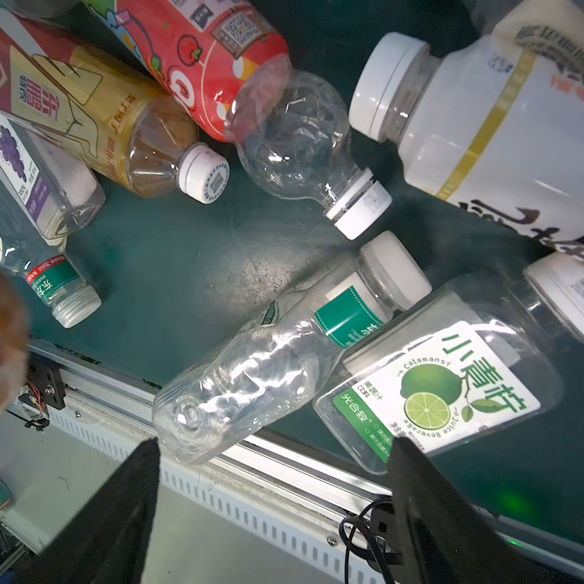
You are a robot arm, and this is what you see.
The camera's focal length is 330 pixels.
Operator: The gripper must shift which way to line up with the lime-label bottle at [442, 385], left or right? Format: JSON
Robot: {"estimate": "right"}
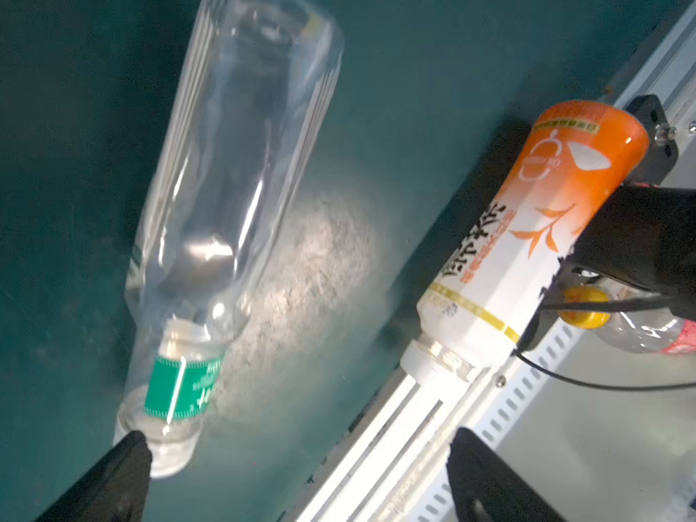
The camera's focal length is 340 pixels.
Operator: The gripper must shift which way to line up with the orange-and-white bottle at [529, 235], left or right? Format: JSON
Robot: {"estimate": "right"}
